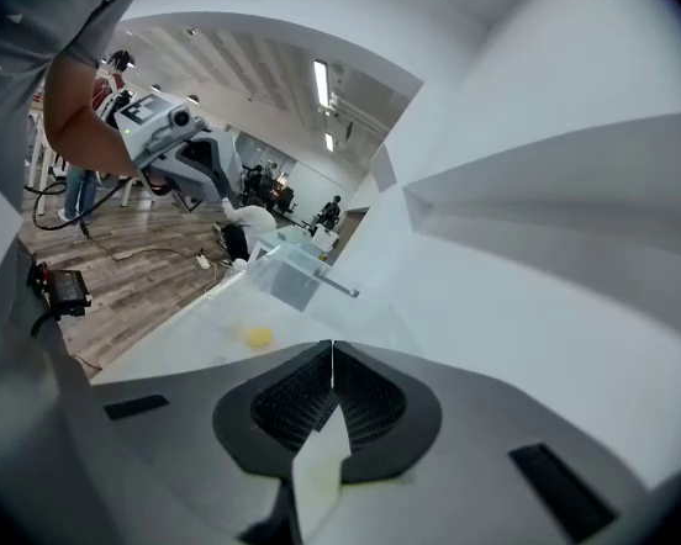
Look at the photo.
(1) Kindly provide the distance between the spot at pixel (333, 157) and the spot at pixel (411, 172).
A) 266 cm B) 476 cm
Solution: B
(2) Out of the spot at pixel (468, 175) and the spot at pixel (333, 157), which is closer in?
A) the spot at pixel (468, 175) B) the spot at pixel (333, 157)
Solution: A
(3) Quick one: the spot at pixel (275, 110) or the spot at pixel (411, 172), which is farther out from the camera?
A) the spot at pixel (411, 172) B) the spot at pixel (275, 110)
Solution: B
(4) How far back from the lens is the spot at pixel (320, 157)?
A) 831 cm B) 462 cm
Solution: B
